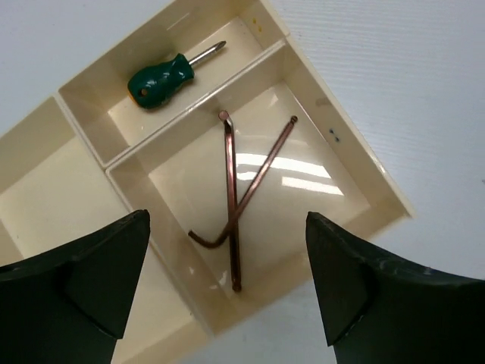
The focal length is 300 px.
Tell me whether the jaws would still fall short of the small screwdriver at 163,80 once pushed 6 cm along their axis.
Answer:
Yes
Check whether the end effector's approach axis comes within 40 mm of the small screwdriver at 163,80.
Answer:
No
